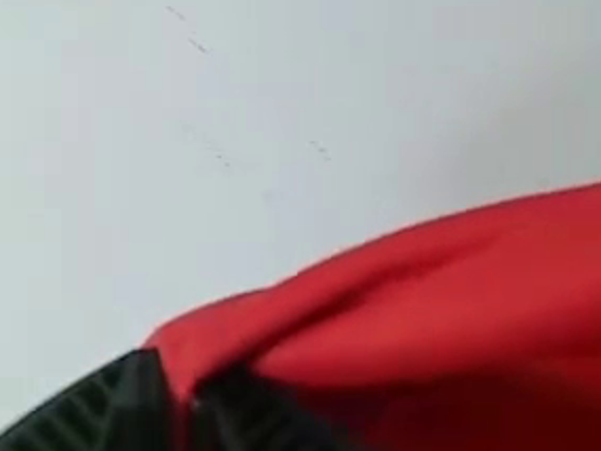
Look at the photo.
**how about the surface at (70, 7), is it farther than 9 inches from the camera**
Yep

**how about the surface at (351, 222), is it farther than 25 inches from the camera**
Nope

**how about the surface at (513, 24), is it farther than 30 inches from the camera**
Nope

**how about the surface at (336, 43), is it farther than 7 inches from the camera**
Yep

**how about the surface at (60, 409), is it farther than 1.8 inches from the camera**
Yep

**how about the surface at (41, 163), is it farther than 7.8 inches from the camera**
Yep

